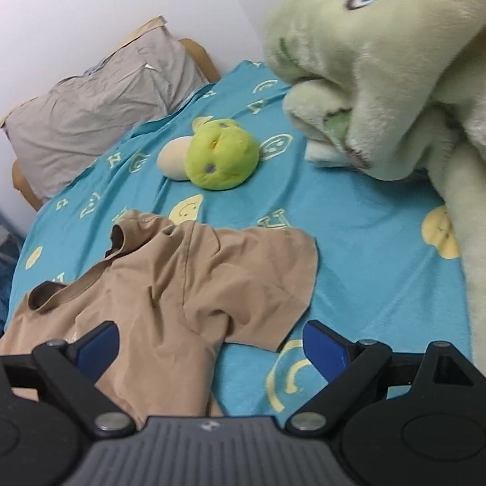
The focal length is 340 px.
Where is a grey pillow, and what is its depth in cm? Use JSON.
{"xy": [57, 134], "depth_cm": 94.5}
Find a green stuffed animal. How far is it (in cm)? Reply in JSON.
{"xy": [219, 156], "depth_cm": 50.7}
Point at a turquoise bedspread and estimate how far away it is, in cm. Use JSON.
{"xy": [389, 280], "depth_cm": 27.9}
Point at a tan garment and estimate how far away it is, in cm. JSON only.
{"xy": [182, 290], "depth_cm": 36.6}
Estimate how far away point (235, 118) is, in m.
0.715
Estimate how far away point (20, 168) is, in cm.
102.1
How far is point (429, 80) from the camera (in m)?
0.165
